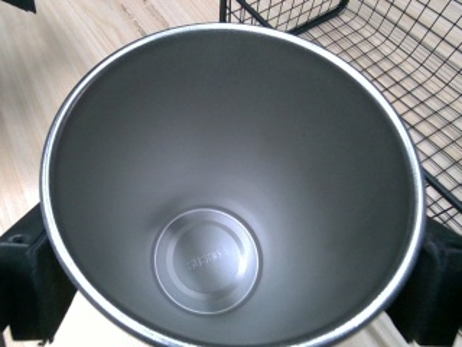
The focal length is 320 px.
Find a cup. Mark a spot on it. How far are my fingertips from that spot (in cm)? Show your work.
Where the fingertips would meet: at (210, 191), depth ≈ 11.2 cm
Cup: at (225, 180), depth ≈ 12.5 cm
Ahead = object depth − fingertip depth = 12.5 − 11.2 = 1.3 cm
Right of the fingertips ≈ 0.7 cm
Down from the fingertips ≈ -0.4 cm
Total distance = √(ahead² + right² + down²) = √(1.3² + 0.7² + (-0.4)²) = 1.5 cm
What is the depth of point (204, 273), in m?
0.125
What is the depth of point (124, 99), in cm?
8.2
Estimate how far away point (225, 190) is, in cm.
12.9
